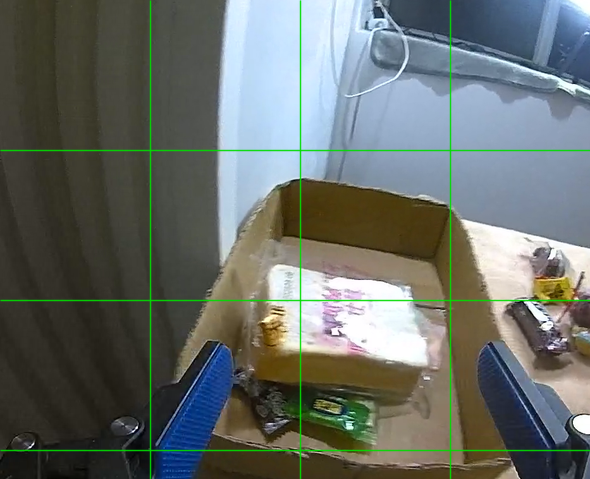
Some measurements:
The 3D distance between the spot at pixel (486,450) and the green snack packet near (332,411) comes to 9 cm.
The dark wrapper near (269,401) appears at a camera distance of 21 cm.
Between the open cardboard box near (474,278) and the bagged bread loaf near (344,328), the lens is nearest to the bagged bread loaf.
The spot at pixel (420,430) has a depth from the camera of 21 cm.
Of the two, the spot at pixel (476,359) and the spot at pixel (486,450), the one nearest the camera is the spot at pixel (486,450).
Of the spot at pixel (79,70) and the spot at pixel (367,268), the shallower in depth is the spot at pixel (79,70).
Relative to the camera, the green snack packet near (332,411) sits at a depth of 20 cm.
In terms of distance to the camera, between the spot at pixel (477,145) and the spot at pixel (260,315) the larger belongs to the spot at pixel (477,145).
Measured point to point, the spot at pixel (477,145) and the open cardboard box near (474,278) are 63 cm apart.
